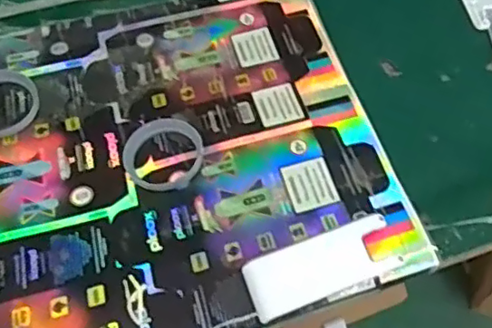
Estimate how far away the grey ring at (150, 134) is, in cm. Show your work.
Opposite edges: (122, 154), (204, 154)
Actual size ≈ 6.2 cm
Apparent size = 204 − 122 = 82 px
Focal length ≈ 580 px
Depth = focal length × actual size ÷ apparent size = 580 × 6.2 ÷ 82 = 43.9 cm
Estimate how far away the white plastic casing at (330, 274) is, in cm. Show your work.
Opposite edges: (244, 282), (385, 226)
Actual size ≈ 10.2 cm
Apparent size = √((385 − 244)² + (282 − 226)²) = 152 px
Depth = focal length × actual size ÷ apparent size = 580 × 10.2 ÷ 152 = 38.9 cm
